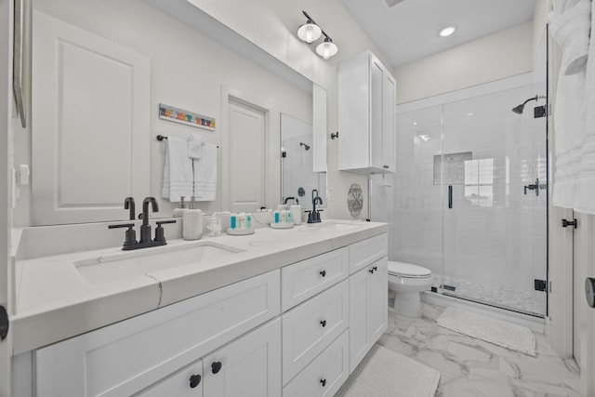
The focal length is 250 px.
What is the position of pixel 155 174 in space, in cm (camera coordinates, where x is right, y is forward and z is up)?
(-58, 104, 10)

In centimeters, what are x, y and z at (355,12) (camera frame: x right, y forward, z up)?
(53, 230, 168)

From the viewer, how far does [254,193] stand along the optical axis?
4.79 feet

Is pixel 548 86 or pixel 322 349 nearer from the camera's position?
pixel 322 349

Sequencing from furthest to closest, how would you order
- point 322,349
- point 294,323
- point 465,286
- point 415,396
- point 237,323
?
point 465,286, point 415,396, point 322,349, point 294,323, point 237,323

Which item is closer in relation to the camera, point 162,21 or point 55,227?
point 55,227

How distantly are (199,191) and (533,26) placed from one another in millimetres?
3150

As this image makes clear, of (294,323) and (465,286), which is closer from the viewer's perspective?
(294,323)

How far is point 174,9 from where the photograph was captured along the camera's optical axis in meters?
1.11

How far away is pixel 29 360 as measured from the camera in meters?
0.42

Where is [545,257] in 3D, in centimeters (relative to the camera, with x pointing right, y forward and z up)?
(205, 211, -49)

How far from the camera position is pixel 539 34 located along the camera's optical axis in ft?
6.61

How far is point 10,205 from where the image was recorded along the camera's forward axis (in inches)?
14.2

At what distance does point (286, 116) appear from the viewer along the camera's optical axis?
1692 mm

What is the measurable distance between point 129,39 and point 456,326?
110 inches

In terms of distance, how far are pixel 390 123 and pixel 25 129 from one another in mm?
2416

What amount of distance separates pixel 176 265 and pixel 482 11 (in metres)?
3.05

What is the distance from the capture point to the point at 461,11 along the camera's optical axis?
222 cm

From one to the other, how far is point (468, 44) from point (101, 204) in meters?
3.41

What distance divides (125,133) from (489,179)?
9.86ft

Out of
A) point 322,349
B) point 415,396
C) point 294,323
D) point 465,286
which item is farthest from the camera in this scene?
point 465,286

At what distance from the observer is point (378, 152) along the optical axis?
7.21ft

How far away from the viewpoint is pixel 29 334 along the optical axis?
41cm
